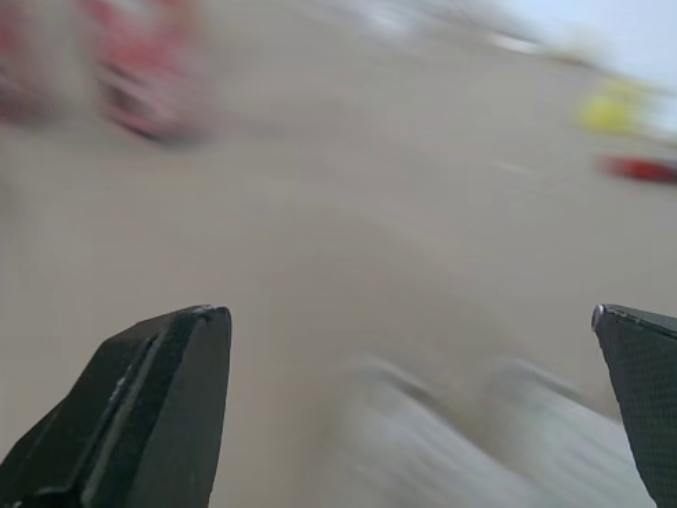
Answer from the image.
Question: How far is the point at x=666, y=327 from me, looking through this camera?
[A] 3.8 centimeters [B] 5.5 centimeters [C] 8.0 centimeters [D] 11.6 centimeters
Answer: [C] 8.0 centimeters

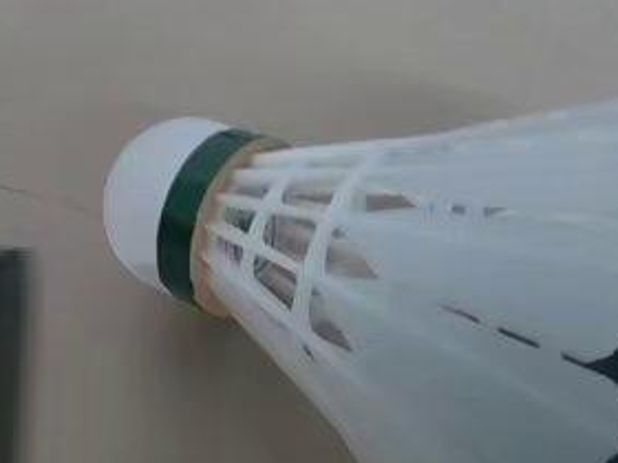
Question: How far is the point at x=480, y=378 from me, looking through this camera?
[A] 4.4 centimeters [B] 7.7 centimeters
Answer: [B] 7.7 centimeters

